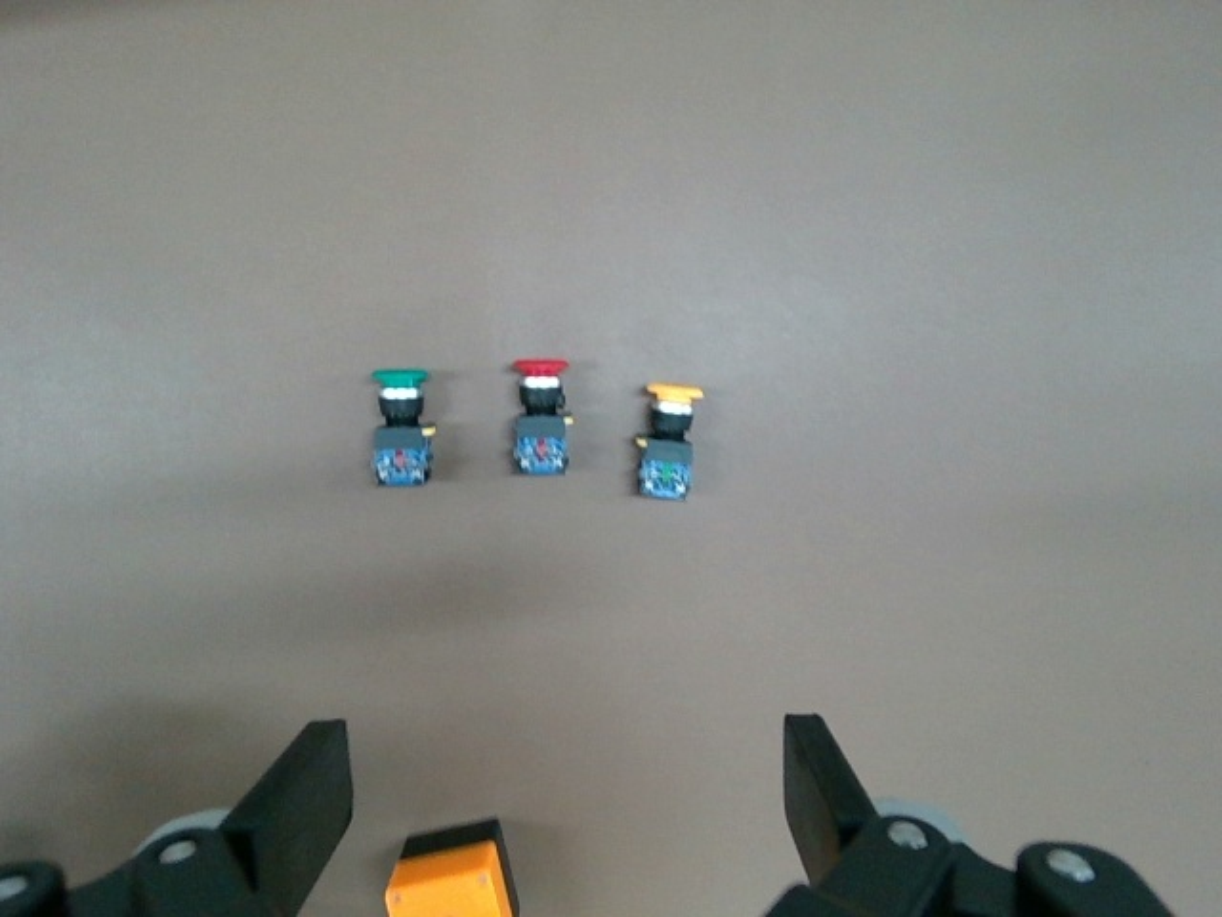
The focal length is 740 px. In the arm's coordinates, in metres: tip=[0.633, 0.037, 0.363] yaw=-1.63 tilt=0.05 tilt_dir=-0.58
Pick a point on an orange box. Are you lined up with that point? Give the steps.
Orange box: at (449, 875)
Going straight down, the gripper lands at: (583, 507)
Gap right in the image ≈ -0.094 m
Gap up in the image ≈ -0.240 m
Image right, in the arm's axes = (cos(yaw), sin(yaw)) = (cos(-1.63), sin(-1.63)) = (-0.059, -0.998)
Image up, in the arm's axes = (-sin(yaw), cos(yaw)) = (0.998, -0.059)
Move = gap right × image right + gap up × image up = -0.094 × (-0.059, -0.998) + (-0.240) × (0.998, -0.059) = (-0.234, 0.108) m
Target = tip + move = (0.633, 0.037) + (-0.234, 0.108) = (0.399, 0.145) m
Distance to move = √((-0.234)² + 0.108²) = 0.258 m
Lined up (within 0.02 m)? 0.258 ≥ 0.02, so no
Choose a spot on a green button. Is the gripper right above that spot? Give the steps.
Green button: at (398, 426)
Going straight down, the gripper lands at: (583, 507)
Gap right in the image ≈ -0.123 m
Gap up in the image ≈ 0.060 m
Image right, in the arm's axes = (cos(yaw), sin(yaw)) = (cos(-1.63), sin(-1.63)) = (-0.059, -0.998)
Image up, in the arm's axes = (-sin(yaw), cos(yaw)) = (0.998, -0.059)
Move = gap right × image right + gap up × image up = -0.123 × (-0.059, -0.998) + 0.060 × (0.998, -0.059) = (0.067, 0.119) m
Target = tip + move = (0.633, 0.037) + (0.067, 0.119) = (0.700, 0.156) m
Distance to move = √(0.067² + 0.119²) = 0.137 m
Lined up (within 0.02 m)? 0.137 ≥ 0.02, so no
